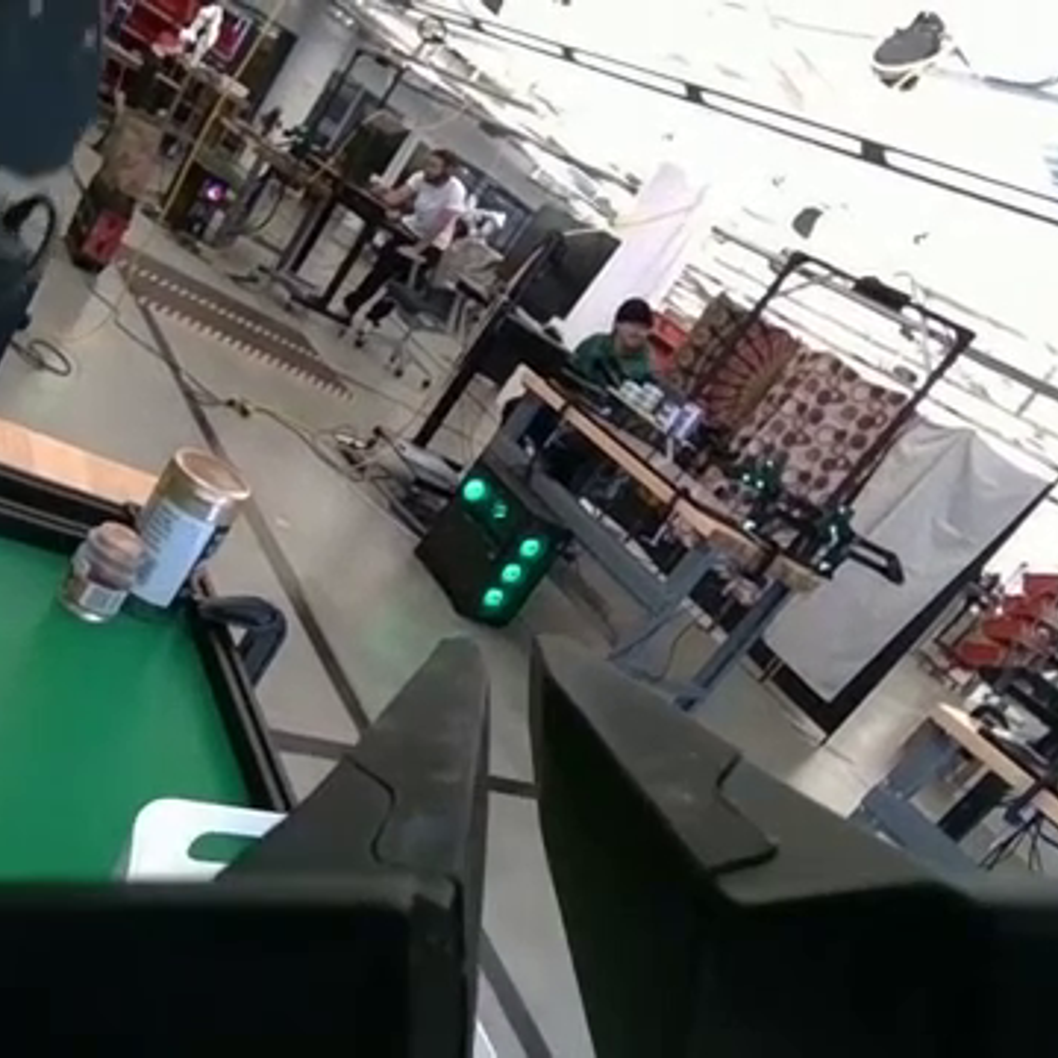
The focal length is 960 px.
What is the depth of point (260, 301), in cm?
534.4
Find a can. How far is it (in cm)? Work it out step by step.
Pixel: (183, 524)
Edges: (140, 597), (219, 459)
Apparent size = √((219 − 140)² + (597 − 459)²) = 159 px
Physical size ≈ 11.0 cm
Distance from the camera = focal length × physical size ÷ apparent size = 960 × 11.0 ÷ 159 = 66.4 cm
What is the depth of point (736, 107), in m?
4.742
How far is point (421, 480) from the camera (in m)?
4.658
